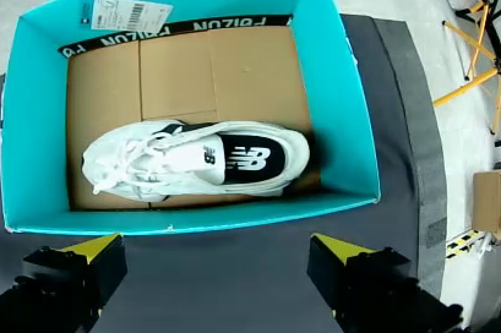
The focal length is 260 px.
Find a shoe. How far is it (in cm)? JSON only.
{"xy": [148, 160], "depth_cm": 28.8}
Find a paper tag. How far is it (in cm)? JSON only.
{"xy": [114, 14], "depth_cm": 30.5}
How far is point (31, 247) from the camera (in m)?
0.354
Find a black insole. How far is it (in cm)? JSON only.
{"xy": [255, 158], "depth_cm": 31.8}
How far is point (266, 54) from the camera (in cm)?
38.7
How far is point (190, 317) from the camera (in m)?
0.338
